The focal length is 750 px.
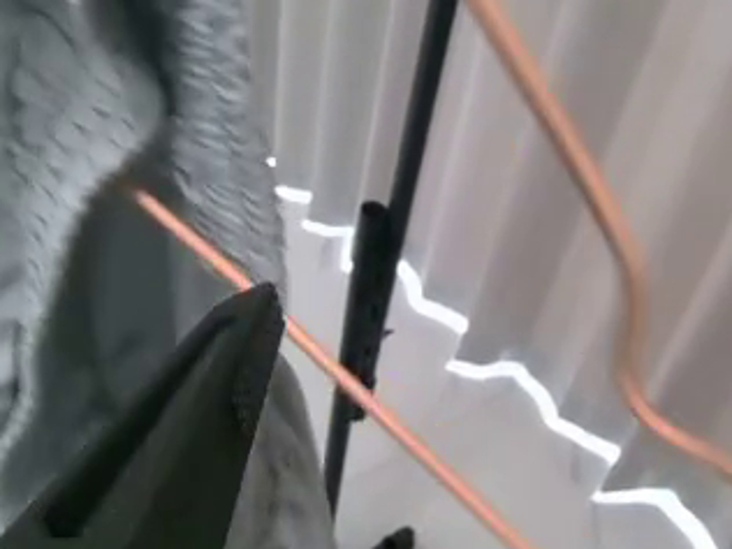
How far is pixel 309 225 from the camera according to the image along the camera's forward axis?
187.0cm

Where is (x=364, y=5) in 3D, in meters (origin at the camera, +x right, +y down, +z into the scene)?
(0.007, -0.505, 1.461)

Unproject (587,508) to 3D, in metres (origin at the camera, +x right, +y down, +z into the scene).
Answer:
(0.420, 0.444, 1.350)

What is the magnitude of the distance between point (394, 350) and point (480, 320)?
0.197m

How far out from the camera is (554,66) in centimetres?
118.6

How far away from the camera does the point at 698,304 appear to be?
46.27 inches

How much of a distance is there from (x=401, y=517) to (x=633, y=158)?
731mm

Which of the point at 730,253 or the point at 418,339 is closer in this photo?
the point at 730,253

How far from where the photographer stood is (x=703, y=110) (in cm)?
104.0

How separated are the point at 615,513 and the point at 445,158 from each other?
76.2 cm

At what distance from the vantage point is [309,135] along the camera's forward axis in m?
1.774

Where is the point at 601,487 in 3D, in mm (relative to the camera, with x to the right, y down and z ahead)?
(457, 414, 1381)

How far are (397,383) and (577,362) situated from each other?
37.0 centimetres

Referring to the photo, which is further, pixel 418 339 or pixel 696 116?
pixel 418 339

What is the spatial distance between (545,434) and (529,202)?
18.85 inches

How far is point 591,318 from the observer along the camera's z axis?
53.40 inches

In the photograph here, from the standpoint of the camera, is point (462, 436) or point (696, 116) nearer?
point (696, 116)

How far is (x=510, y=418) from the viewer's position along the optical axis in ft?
4.928

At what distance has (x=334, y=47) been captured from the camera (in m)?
1.585

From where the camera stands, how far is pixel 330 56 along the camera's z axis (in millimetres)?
1601

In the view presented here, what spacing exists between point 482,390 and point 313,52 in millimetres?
794
